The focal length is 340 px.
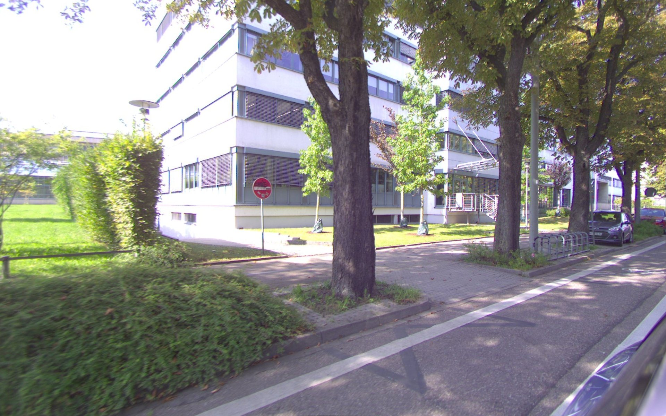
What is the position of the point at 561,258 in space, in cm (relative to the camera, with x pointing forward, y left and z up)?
(1013, -686, -153)

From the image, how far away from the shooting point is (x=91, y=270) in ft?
22.7

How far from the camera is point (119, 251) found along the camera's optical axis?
7.41 m

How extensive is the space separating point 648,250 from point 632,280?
7.61 metres

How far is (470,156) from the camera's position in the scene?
27.9m

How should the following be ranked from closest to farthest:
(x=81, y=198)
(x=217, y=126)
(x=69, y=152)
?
(x=69, y=152), (x=81, y=198), (x=217, y=126)

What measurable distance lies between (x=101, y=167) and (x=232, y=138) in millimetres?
9351

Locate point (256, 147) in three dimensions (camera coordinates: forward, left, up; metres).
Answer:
(17.78, 3.71, 2.79)

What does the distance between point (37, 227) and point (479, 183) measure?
29068mm

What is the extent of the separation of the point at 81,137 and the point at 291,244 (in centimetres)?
761

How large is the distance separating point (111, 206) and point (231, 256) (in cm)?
323

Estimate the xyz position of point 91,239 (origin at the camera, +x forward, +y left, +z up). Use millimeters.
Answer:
(11408, 7842, -1143)

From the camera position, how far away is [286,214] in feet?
62.6

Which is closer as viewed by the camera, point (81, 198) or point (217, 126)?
point (81, 198)

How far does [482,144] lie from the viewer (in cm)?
2940

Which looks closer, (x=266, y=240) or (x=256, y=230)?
(x=266, y=240)

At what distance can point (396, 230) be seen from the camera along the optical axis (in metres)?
18.1

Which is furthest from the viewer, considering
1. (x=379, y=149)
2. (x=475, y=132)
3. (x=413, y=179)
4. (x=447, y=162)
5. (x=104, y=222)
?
(x=475, y=132)

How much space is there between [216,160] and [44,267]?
12560mm

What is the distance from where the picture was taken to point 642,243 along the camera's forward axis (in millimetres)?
15631

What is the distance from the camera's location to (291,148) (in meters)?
19.2

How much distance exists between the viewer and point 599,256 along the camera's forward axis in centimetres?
1130
